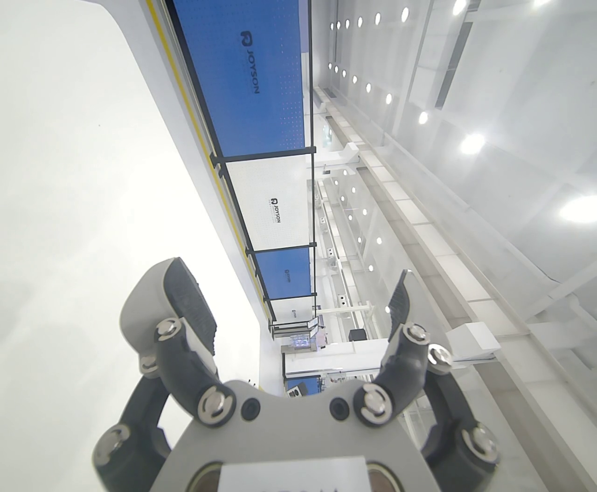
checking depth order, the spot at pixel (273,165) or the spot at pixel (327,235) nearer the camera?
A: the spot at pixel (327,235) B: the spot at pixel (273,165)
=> B
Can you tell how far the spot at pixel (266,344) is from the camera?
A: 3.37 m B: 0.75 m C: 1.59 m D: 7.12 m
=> A
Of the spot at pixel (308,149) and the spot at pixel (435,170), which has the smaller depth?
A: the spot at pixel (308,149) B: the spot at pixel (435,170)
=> A
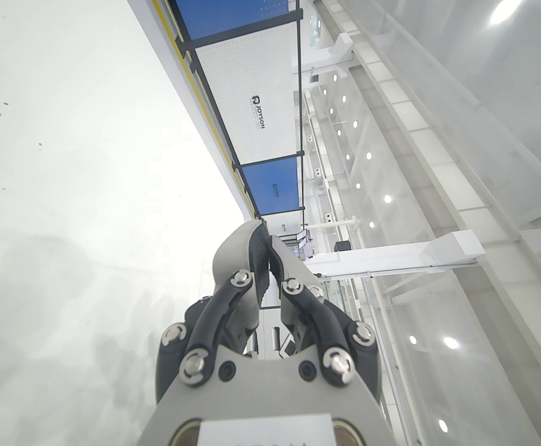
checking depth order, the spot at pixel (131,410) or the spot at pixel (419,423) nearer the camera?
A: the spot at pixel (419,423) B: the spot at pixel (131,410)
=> B
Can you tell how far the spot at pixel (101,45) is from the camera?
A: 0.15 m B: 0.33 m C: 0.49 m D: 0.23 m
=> D
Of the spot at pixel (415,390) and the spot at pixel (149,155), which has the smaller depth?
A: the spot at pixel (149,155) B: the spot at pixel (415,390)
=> A
